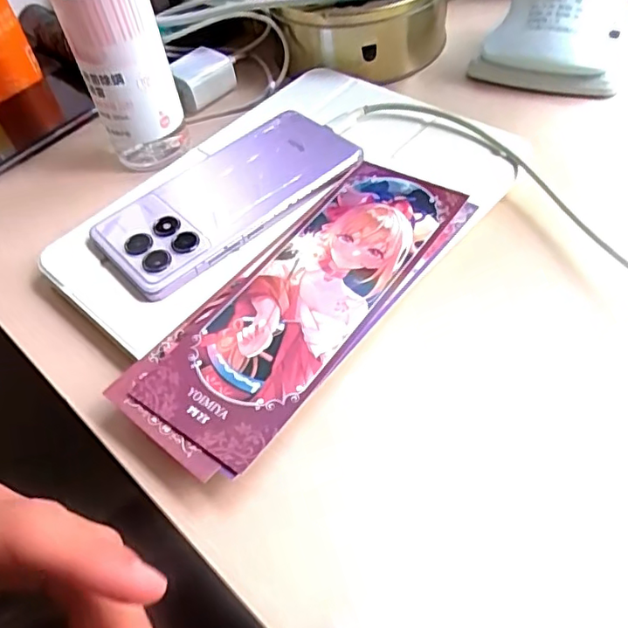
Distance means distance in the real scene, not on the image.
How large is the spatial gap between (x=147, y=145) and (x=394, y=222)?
7.53 inches

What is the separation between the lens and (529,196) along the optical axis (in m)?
0.335

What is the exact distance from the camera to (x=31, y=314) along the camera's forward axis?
0.327 meters

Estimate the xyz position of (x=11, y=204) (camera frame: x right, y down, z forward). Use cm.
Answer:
(-21.3, -7.7, 39.3)

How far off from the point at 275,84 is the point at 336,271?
0.196 m

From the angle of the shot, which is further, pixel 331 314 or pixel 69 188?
pixel 69 188

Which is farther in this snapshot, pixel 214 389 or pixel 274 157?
pixel 274 157

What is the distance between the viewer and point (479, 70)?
1.348 feet

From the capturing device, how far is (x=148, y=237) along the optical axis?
1.020ft

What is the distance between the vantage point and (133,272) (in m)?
0.296

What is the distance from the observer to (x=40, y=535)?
16.0cm

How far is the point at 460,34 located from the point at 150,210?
0.295 m

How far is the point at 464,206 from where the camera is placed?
0.309 metres

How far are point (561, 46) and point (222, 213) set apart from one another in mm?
253

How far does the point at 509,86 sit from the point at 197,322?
28.2 cm

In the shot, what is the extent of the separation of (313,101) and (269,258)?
0.522 ft

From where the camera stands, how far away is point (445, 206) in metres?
0.313

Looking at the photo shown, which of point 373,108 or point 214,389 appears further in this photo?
point 373,108

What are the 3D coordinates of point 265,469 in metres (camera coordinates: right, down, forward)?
(-0.021, 0.067, 0.245)

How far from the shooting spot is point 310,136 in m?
0.357

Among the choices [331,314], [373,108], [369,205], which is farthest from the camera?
[373,108]

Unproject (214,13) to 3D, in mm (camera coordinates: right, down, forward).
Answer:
(-70, -210, 395)

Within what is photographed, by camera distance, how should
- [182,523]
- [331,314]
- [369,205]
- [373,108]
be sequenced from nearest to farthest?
[182,523] < [331,314] < [369,205] < [373,108]
